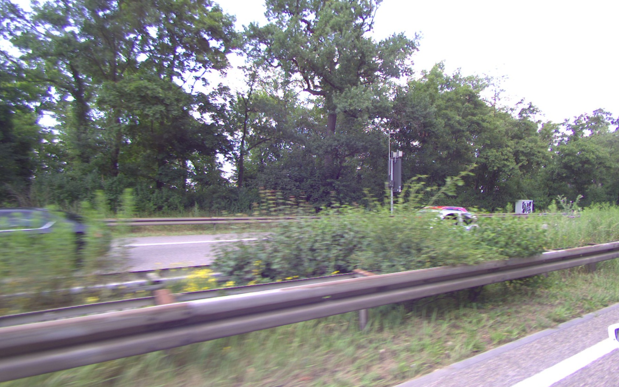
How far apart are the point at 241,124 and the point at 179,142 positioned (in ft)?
17.6

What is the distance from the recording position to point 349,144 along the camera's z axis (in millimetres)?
21296

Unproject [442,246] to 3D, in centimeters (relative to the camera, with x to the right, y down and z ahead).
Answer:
(144, 56, 354)

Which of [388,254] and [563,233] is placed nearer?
[388,254]

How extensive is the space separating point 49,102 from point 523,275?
34.3 meters

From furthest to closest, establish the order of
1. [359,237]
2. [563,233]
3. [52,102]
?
[52,102] > [563,233] > [359,237]

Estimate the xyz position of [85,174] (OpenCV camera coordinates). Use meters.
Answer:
(-12.87, -1.06, 18.71)

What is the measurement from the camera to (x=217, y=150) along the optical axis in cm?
1928

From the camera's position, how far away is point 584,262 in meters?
6.61

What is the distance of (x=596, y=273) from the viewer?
6.25 m

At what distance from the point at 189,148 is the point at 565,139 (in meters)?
41.5

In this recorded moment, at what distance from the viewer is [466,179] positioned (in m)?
32.9

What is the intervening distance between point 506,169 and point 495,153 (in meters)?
1.77

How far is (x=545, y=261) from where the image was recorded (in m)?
5.09

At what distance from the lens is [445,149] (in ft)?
106

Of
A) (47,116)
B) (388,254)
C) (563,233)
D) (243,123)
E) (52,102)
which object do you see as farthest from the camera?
(47,116)

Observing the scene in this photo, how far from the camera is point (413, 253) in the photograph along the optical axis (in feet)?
12.5

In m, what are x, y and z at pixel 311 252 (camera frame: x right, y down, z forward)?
(0.03, 0.75, 4.27)

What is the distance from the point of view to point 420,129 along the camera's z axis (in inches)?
1007

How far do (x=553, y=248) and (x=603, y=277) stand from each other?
1480 millimetres

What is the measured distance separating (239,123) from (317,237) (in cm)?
1905

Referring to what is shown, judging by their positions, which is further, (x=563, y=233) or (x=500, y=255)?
(x=563, y=233)

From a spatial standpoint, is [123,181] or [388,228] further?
[123,181]
